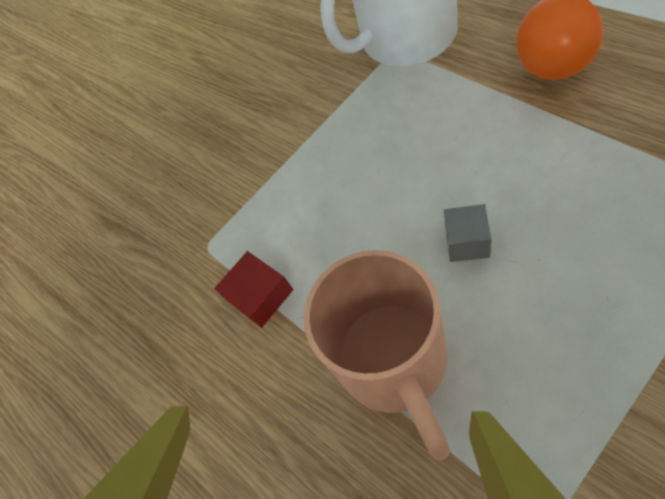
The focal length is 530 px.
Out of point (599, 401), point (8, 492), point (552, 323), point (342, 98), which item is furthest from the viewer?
point (342, 98)

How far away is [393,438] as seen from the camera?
0.302 metres

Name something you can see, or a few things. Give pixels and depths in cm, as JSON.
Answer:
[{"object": "mug", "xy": [381, 334], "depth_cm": 32.8}, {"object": "cube", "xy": [468, 233], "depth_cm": 32.3}, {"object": "block", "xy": [255, 288], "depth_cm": 34.4}, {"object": "ball", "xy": [559, 37], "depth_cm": 35.0}]

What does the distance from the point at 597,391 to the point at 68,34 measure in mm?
606

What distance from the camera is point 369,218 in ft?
1.230

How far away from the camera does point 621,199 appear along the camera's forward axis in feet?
1.107

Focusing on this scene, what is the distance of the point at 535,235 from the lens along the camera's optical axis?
340 millimetres

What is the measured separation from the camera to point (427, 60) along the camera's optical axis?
43.3 cm

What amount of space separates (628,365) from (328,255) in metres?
0.192

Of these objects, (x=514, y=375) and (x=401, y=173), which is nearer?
(x=514, y=375)

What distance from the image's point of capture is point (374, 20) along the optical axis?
406 millimetres

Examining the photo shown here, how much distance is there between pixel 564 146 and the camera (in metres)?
0.365

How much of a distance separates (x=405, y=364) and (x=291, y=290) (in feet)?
0.439

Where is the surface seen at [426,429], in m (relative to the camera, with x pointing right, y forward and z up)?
(0.043, 0.240, -0.082)

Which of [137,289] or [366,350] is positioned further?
[137,289]

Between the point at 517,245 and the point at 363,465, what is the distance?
166 mm

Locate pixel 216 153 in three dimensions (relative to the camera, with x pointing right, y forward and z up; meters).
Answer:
(-0.097, 0.440, 0.080)

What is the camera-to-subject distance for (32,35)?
0.591 meters
